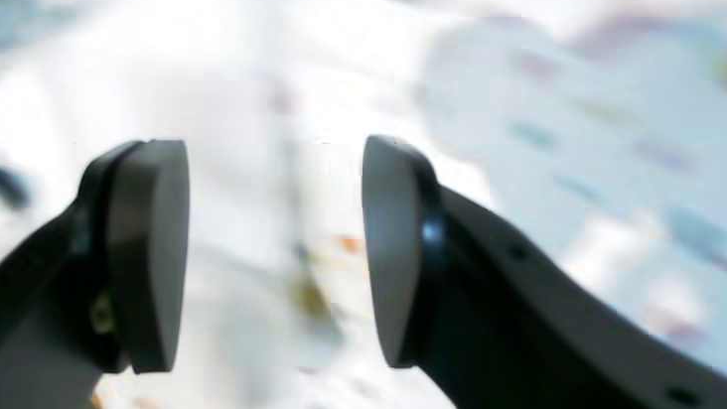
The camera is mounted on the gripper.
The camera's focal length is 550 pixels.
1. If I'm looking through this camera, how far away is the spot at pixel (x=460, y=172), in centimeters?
Roughly 17cm
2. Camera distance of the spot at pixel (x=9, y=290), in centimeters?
Roughly 7cm
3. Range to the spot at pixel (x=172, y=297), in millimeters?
Roughly 96mm
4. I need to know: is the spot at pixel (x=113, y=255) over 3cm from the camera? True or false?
True
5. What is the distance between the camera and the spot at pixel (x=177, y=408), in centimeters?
Roughly 25cm
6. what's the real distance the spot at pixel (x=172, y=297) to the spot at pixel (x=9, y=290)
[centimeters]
Roughly 3cm
